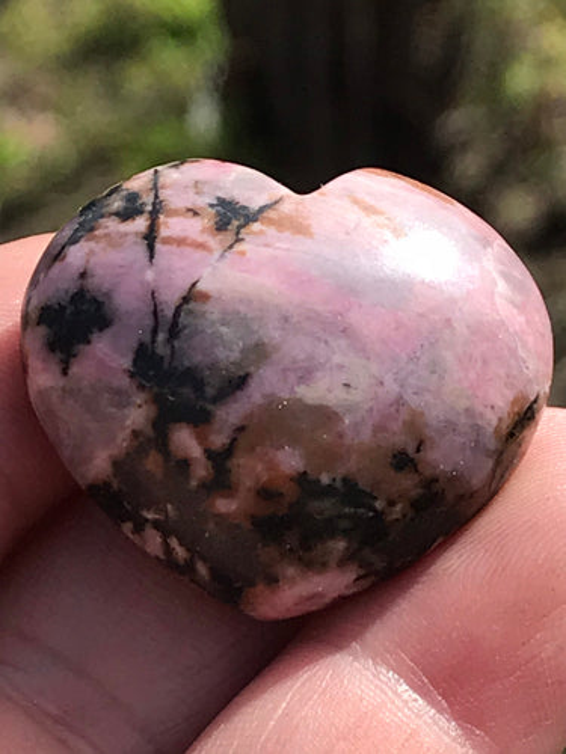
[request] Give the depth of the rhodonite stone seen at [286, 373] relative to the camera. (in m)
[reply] 0.111m
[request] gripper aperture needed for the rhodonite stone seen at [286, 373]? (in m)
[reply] 0.035m
